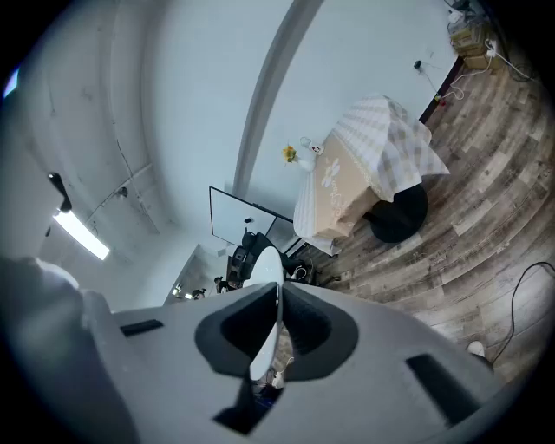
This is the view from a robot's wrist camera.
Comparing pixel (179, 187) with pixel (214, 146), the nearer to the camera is pixel (214, 146).
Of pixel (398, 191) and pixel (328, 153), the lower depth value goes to pixel (398, 191).
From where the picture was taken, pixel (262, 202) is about 6.1 feet away.
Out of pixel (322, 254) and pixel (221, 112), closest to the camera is pixel (221, 112).
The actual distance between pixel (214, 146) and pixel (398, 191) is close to 5.4 feet.
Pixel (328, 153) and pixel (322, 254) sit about 4.3 feet from each other.
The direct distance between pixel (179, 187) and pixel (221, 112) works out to 5.7 feet.
